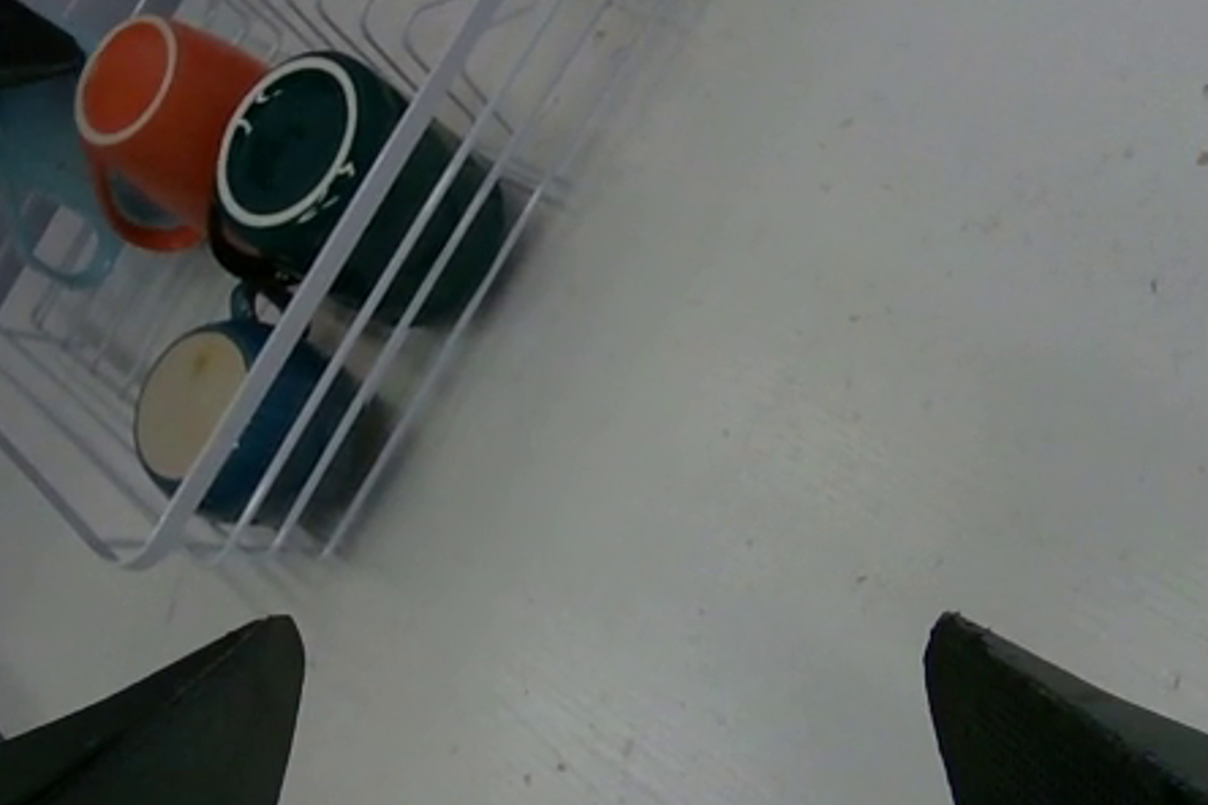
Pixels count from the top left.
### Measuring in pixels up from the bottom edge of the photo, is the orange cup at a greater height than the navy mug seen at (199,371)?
yes

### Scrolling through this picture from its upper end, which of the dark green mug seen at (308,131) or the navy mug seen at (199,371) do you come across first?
the dark green mug

